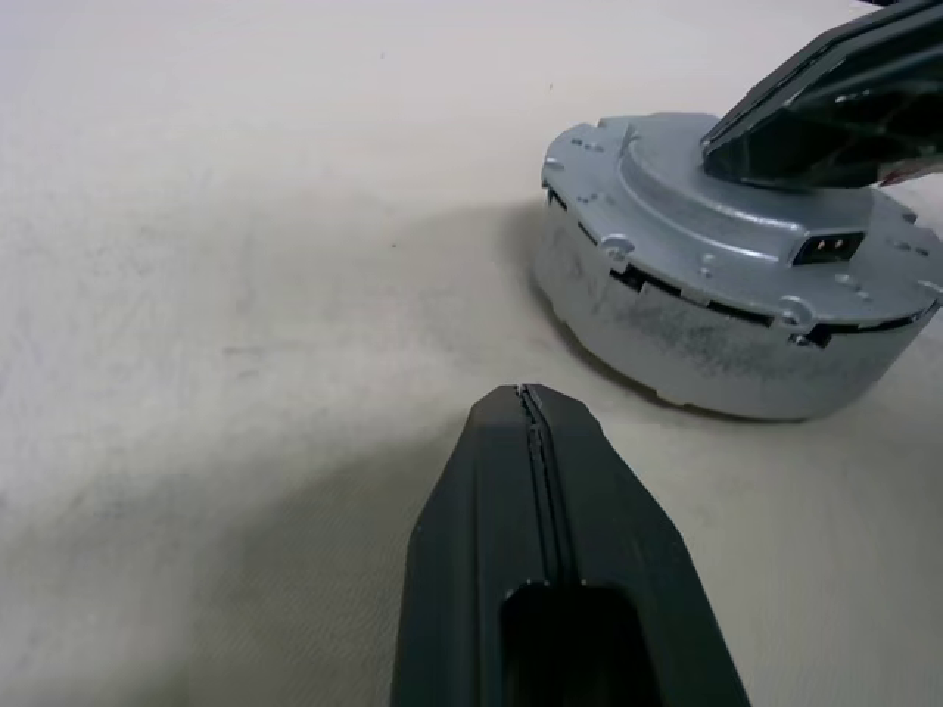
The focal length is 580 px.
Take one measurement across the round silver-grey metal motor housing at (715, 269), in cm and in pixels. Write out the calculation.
Real size ≈ 7.7 cm
Endpoints: (549, 196), (900, 351)
Apparent size = √((900 - 549)² + (351 - 196)²) = 384 px
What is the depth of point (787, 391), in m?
0.113
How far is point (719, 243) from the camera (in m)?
0.113
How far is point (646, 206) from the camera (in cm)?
11.9
